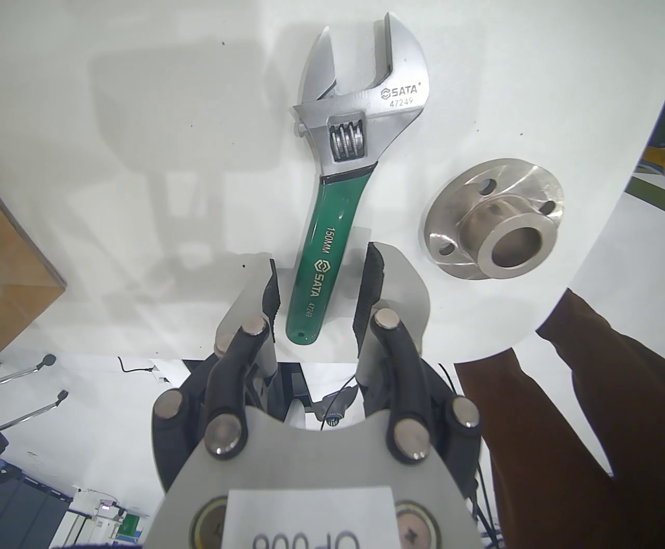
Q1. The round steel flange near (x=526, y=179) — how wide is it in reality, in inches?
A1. Approx. 2.3 inches.

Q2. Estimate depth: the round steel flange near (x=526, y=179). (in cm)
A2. Approx. 9.0 centimeters.

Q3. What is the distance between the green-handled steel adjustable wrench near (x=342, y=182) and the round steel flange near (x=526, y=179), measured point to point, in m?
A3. Approx. 0.072 meters.

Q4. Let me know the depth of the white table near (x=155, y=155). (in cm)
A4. Approx. 10.2 centimeters.

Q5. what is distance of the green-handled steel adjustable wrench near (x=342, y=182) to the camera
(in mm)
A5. Approx. 96 millimeters.

